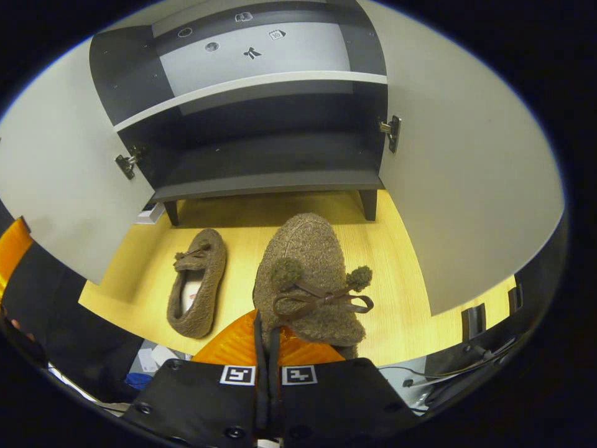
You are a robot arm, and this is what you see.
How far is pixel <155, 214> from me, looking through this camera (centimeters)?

Depth: 44.2 cm.

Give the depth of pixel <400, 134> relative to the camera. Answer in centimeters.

Close to 21.1 cm.

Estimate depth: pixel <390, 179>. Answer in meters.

Pixel <390, 179> sits about 0.274 m away.

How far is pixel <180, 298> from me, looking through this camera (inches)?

Pixel <180, 298> sits about 10.9 in away.

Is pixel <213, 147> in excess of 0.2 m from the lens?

yes

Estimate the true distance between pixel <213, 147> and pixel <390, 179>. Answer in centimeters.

That's roughly 43.3 cm.

